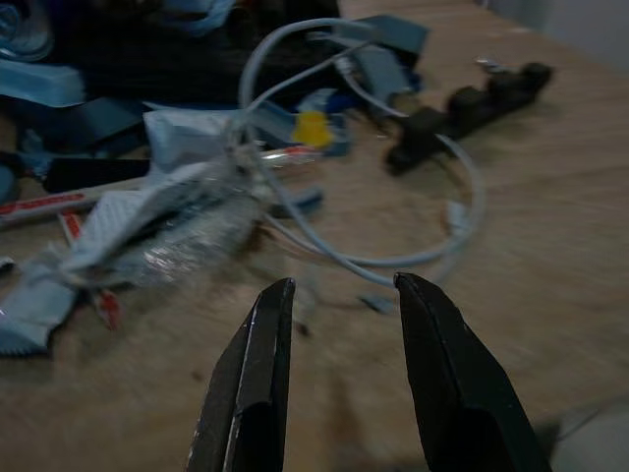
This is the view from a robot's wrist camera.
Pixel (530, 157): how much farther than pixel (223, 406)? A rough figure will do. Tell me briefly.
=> 23 centimetres farther.
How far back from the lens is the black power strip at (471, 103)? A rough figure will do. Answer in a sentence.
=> I'd estimate 30 centimetres.
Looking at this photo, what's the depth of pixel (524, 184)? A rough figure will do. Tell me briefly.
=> 27 centimetres.
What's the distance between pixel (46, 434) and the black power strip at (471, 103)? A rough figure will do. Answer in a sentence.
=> I get 32 centimetres.
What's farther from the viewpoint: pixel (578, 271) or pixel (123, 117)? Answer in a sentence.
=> It's pixel (123, 117).
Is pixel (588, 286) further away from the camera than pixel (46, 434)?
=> yes
